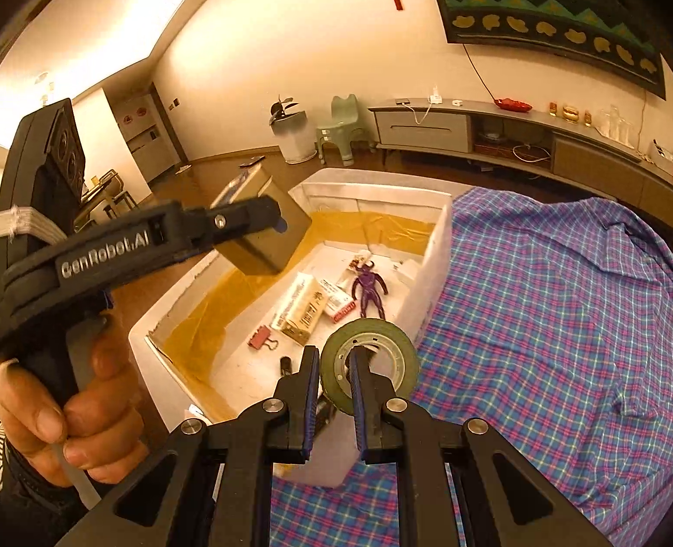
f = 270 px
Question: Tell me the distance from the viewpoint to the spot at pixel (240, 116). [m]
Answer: 2.667m

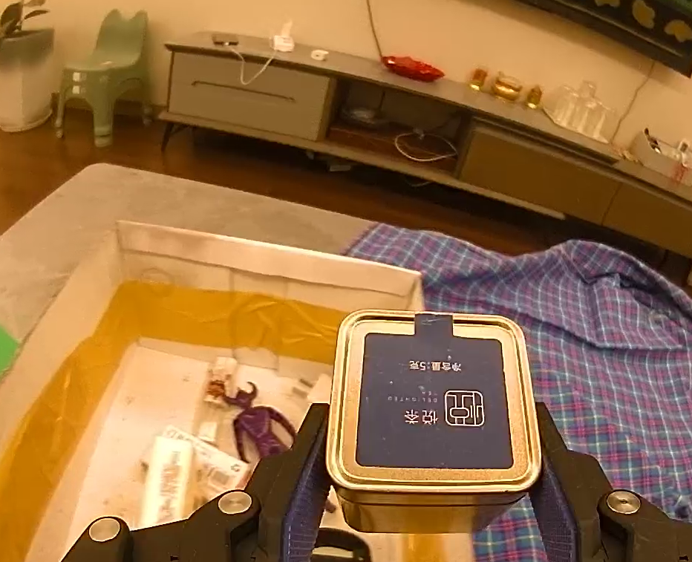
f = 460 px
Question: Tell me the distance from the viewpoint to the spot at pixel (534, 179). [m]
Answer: 1.442m

